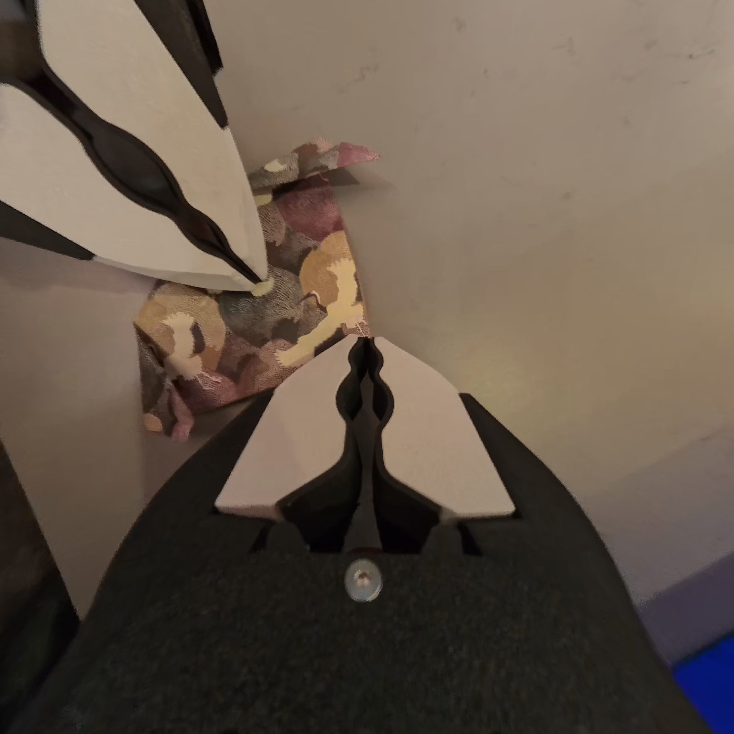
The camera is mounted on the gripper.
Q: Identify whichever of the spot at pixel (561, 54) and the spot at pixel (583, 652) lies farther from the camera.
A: Comparing the spot at pixel (583, 652) and the spot at pixel (561, 54), the more distant object is the spot at pixel (561, 54).
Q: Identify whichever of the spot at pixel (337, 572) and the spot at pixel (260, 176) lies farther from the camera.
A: Comparing the spot at pixel (260, 176) and the spot at pixel (337, 572), the more distant object is the spot at pixel (260, 176).
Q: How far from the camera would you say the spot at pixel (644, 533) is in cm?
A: From where the picture was taken, the spot at pixel (644, 533) is about 14.6 centimetres away.
